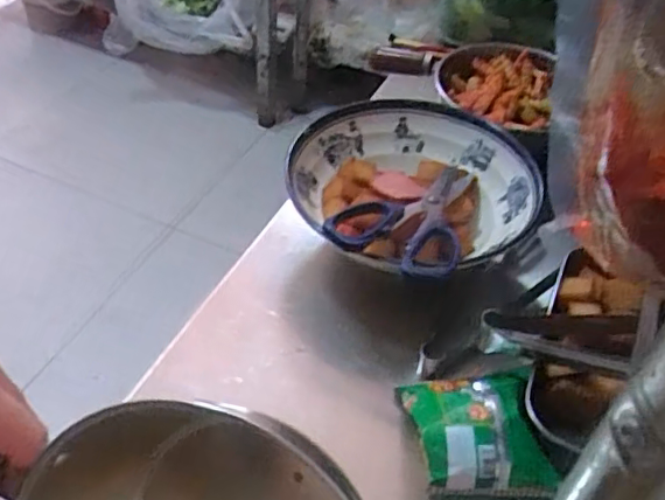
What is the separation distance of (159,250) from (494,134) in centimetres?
130.4

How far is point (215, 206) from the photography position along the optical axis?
174.4cm

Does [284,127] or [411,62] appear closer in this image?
[411,62]

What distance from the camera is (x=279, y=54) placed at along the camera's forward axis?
2.013 meters

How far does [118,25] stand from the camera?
2.061m

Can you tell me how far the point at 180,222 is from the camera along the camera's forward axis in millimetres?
1696

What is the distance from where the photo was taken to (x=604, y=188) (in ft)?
0.636

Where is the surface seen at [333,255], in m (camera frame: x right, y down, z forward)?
(0.001, 0.005, 0.583)

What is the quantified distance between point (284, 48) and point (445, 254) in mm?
1637

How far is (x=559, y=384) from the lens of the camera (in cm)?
47.1

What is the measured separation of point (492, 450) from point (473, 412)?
0.085ft

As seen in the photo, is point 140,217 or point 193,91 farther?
point 193,91

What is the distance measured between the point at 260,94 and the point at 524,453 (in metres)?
1.863

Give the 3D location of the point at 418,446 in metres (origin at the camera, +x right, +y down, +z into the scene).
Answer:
(0.058, 0.133, 0.456)

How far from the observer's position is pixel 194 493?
41.7 centimetres

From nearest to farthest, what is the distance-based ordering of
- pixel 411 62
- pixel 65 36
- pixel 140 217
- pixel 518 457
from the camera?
pixel 518 457 < pixel 411 62 < pixel 140 217 < pixel 65 36

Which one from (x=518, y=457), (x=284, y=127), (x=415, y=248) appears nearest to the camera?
(x=518, y=457)

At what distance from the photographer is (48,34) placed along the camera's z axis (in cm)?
227.2

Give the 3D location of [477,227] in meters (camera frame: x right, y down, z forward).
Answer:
(0.125, -0.020, 0.581)

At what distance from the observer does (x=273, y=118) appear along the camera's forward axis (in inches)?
83.80

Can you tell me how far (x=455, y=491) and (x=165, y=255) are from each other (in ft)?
4.707

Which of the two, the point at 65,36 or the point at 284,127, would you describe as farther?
the point at 65,36

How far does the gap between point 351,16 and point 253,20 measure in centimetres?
35.7
